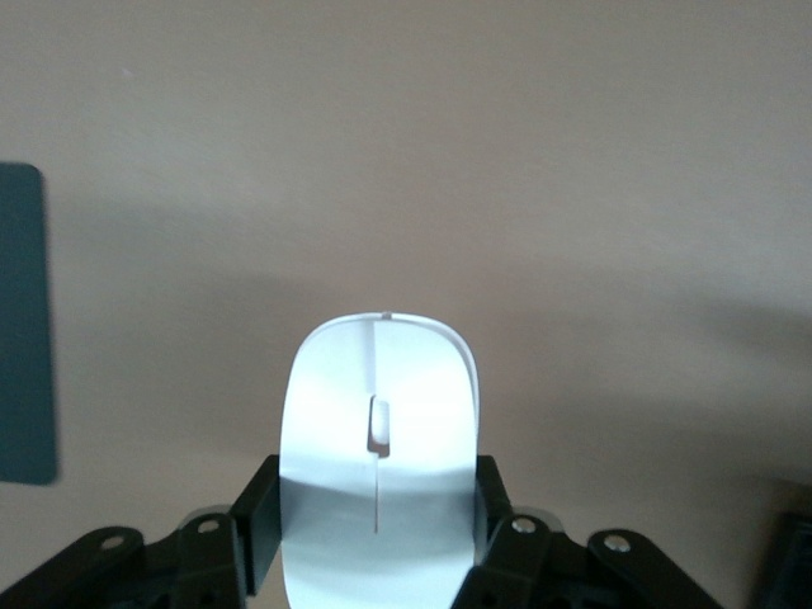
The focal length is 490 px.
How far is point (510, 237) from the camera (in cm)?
28.2
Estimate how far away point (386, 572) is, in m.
0.144
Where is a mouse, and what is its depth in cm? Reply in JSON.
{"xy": [382, 399], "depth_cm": 14.0}
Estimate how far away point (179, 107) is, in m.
0.283
